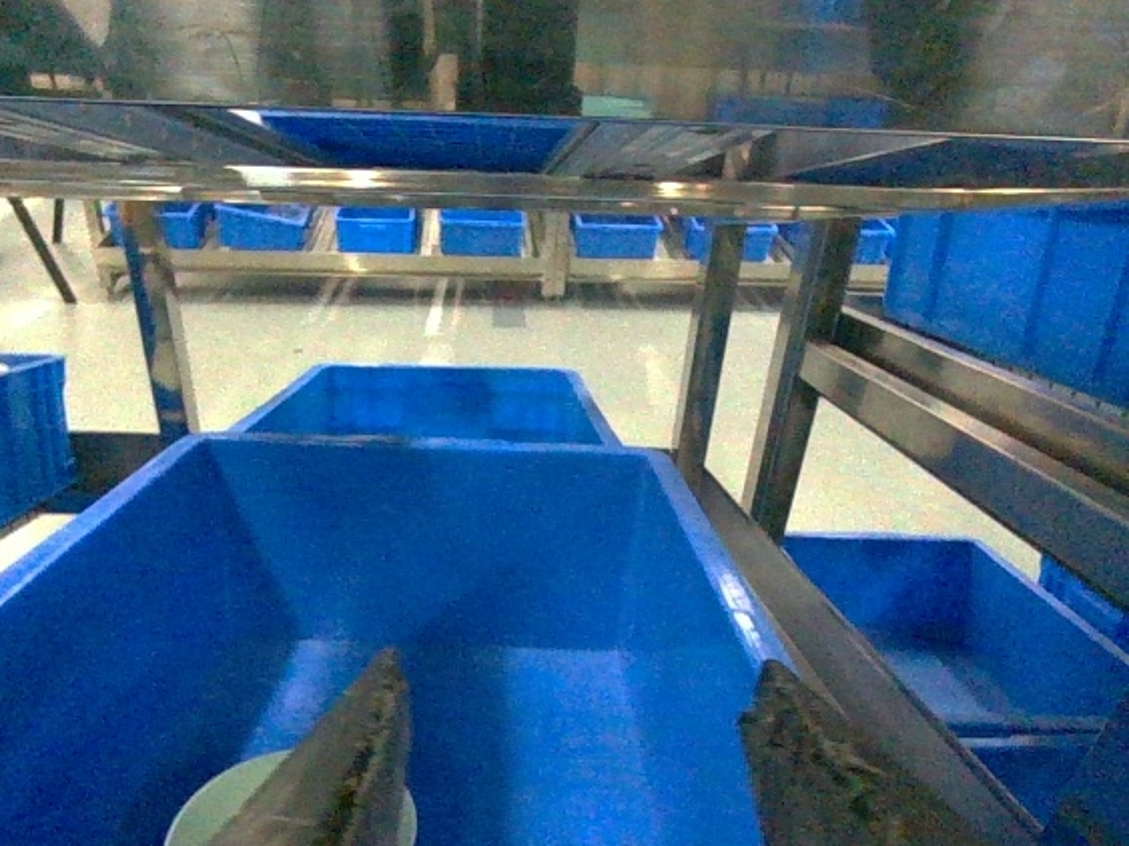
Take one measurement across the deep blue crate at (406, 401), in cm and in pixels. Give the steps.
Real size ~ 32.9 cm
Endpoints: (276, 398), (597, 407)
Apparent size = sqrt((597 - 276)**2 + (407 - 398)**2) = 321 px
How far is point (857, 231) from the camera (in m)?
0.828
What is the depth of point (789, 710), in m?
0.088
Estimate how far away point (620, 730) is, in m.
0.557
